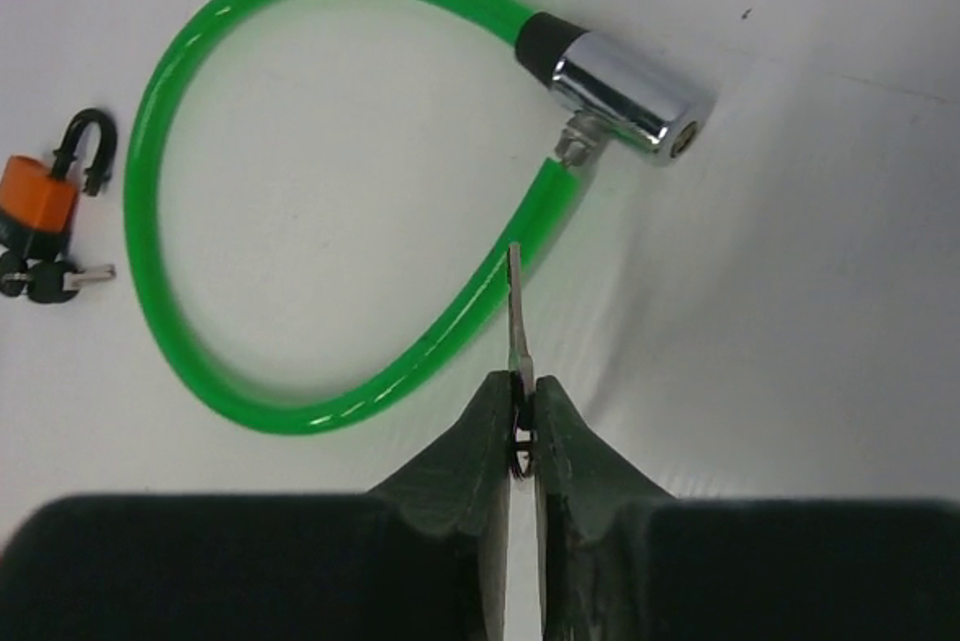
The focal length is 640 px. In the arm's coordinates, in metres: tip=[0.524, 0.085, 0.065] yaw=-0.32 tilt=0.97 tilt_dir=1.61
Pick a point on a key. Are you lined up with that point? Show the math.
Key: at (56, 282)
Spot straight below the gripper: (604, 372)
Error right in the picture ≈ -0.289 m
Error up in the picture ≈ 0.034 m
Picture right, in the arm's axes = (cos(yaw), sin(yaw)) = (cos(-0.32), sin(-0.32)) = (0.949, -0.315)
Picture up, in the arm's axes = (-sin(yaw), cos(yaw)) = (0.315, 0.949)
Move = error right * picture right + error up * picture up = -0.289 * (0.949, -0.315) + 0.034 * (0.315, 0.949) = (-0.264, 0.123) m
Goal = tip + move = (0.524, 0.085) + (-0.264, 0.123) = (0.260, 0.208) m
Distance to move = sqrt((-0.264)^2 + 0.123^2) = 0.291 m
Lined up (within 0.02 m)? 0.291 >= 0.02, so no
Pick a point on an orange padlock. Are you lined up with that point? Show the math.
Orange padlock: at (38, 198)
Spot straight below the gripper: (604, 372)
Error right in the picture ≈ -0.291 m
Error up in the picture ≈ 0.076 m
Picture right, in the arm's axes = (cos(yaw), sin(yaw)) = (cos(-0.32), sin(-0.32)) = (0.949, -0.315)
Picture up, in the arm's axes = (-sin(yaw), cos(yaw)) = (0.315, 0.949)
Move = error right * picture right + error up * picture up = -0.291 * (0.949, -0.315) + 0.076 * (0.315, 0.949) = (-0.252, 0.164) m
Goal = tip + move = (0.524, 0.085) + (-0.252, 0.164) = (0.272, 0.249) m
Distance to move = sqrt((-0.252)^2 + 0.164^2) = 0.301 m
Lined up (within 0.02 m)? 0.301 >= 0.02, so no
